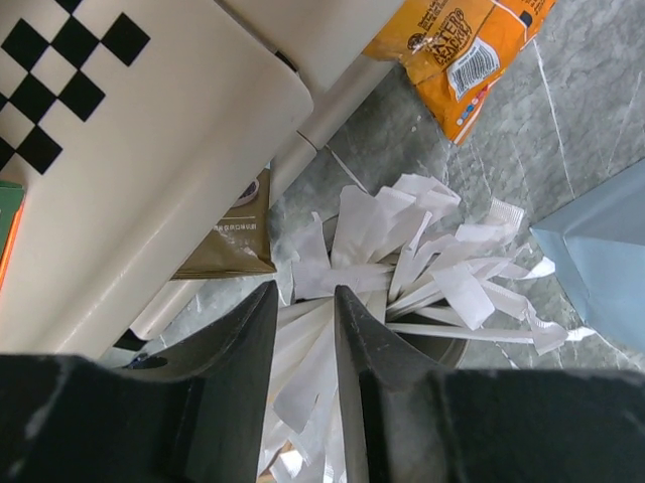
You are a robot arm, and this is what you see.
The distance separating the surface at 96,348 and the sticks at 403,242 is roughly 13.2 centimeters.
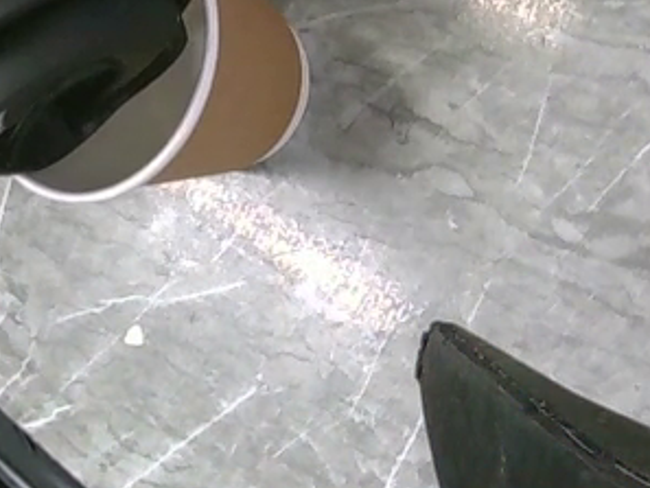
The distance separating the tan paper cup at 241,77 and the surface at 141,364 is roughly 15.1 centimeters.
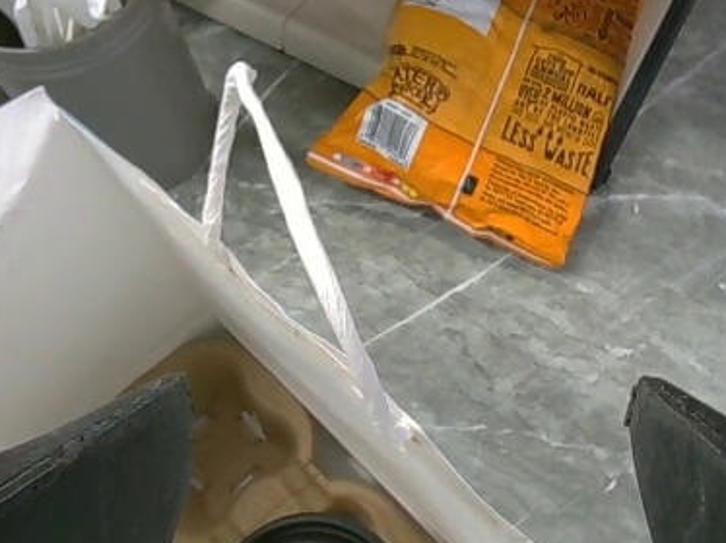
The distance separating the brown pulp carrier at 241,439 and the surface at 66,396 is roughly 12.7 centimeters.
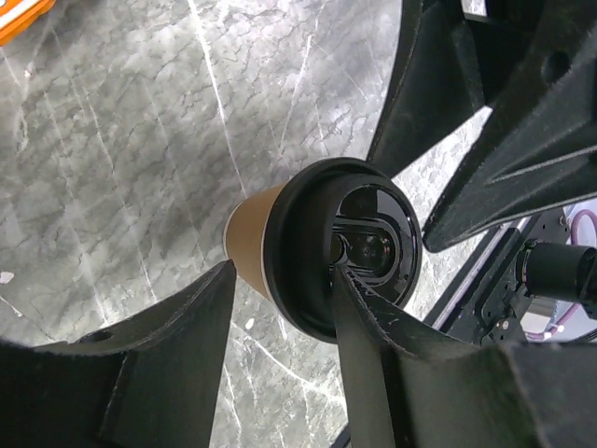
The distance separating the surface at 340,49 and the black lid at 368,247 is roughly 18.8 centimeters.
